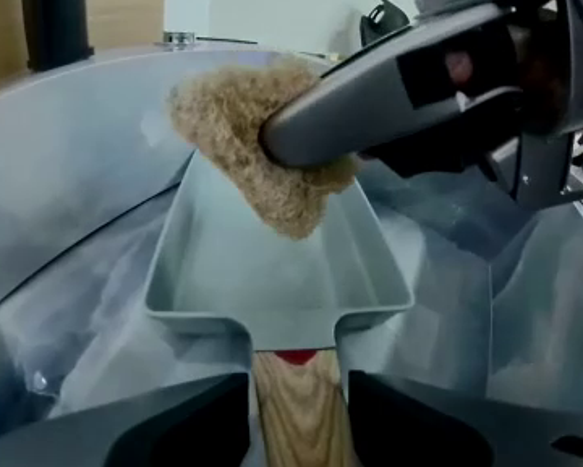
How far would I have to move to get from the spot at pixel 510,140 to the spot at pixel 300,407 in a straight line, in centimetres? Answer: 15.1 centimetres
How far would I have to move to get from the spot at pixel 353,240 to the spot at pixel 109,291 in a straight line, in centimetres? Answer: 20.4 centimetres
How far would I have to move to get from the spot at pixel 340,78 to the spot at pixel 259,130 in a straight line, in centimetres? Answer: 3.9 centimetres
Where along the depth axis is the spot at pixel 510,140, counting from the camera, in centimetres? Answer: 9.0 centimetres
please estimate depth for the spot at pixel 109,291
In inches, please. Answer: 6.0 inches
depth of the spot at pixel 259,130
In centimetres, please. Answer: 10.0 centimetres
